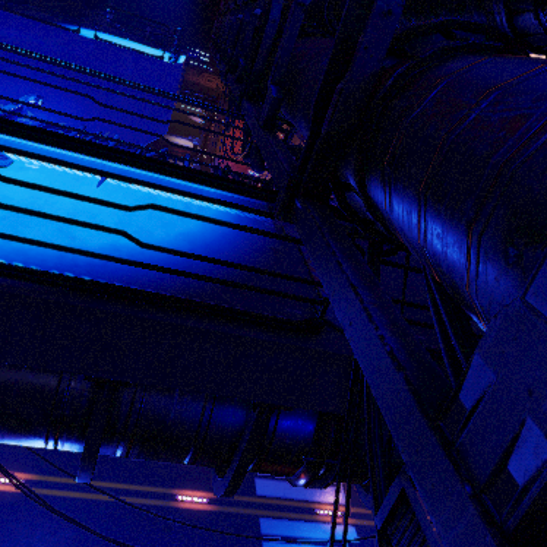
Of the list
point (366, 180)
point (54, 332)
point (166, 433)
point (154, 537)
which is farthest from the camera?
point (154, 537)

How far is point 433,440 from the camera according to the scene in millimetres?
1503

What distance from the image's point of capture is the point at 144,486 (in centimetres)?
1770

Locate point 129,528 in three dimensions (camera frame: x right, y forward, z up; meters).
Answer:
(-4.66, 16.30, -8.06)

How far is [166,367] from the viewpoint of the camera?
4.22 meters

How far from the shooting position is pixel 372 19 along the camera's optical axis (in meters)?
2.71

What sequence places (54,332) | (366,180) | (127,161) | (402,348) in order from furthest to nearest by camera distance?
(54,332), (127,161), (366,180), (402,348)

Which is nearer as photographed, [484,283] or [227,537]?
[484,283]

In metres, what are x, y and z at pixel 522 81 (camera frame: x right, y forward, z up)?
(1.14, 2.05, 0.89)

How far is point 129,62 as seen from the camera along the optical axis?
16.5 m

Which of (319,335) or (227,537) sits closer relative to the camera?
(319,335)

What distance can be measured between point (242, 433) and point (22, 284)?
268cm

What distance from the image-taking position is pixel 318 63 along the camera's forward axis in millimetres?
4871

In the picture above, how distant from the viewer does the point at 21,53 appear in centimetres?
612

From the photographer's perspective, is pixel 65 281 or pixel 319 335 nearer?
pixel 65 281

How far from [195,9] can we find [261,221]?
4172cm

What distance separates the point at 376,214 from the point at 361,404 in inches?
86.8

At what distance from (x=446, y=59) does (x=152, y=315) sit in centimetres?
297

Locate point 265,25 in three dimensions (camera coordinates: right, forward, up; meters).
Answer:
(-0.14, 7.58, 4.30)

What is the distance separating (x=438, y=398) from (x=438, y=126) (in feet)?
4.45

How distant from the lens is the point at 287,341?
14.2 ft

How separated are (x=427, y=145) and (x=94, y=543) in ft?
56.1

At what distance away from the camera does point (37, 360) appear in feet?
13.1
